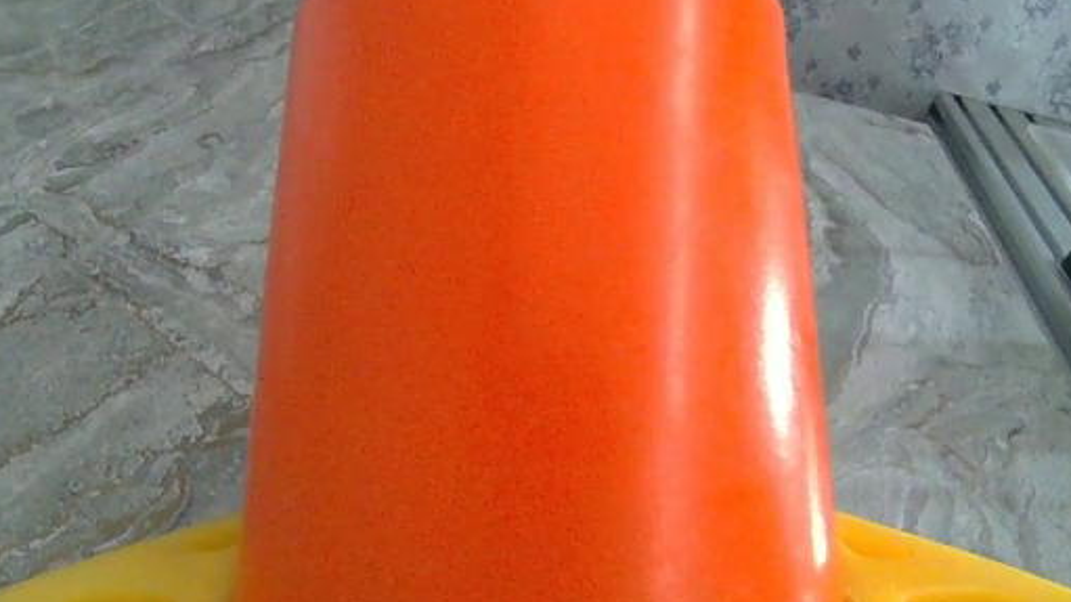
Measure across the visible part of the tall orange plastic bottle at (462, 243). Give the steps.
Actual span ≈ 4.6 cm
Opposite edges: (271, 243), (805, 243)
Span in pixels = 805 - 271 = 534 px
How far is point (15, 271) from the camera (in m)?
0.32
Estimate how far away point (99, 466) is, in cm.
26.0
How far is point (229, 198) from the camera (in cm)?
37.6
